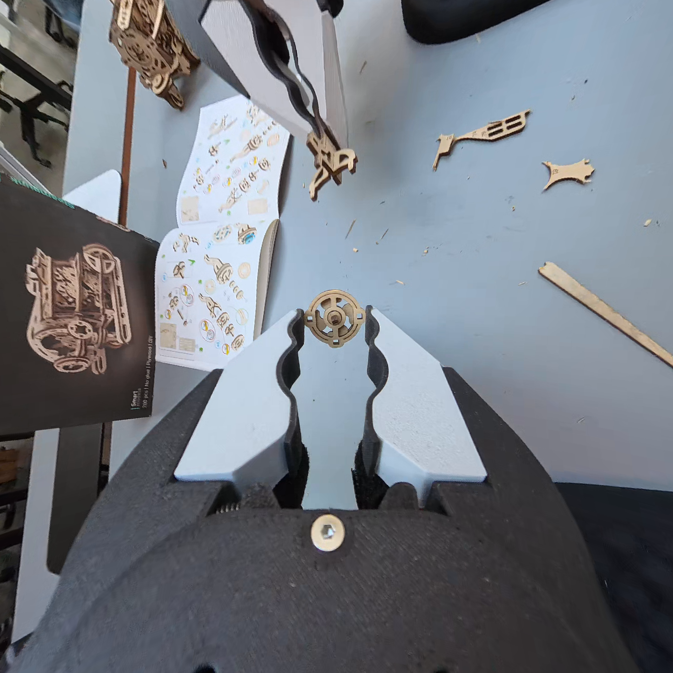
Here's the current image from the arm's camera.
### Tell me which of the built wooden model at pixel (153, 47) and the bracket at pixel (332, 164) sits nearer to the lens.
bracket

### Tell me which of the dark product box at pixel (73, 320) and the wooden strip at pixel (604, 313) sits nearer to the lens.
wooden strip

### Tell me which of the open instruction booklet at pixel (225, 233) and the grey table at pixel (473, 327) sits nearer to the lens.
grey table

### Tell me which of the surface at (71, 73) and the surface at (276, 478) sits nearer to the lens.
surface at (276, 478)

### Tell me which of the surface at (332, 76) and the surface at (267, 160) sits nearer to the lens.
surface at (332, 76)

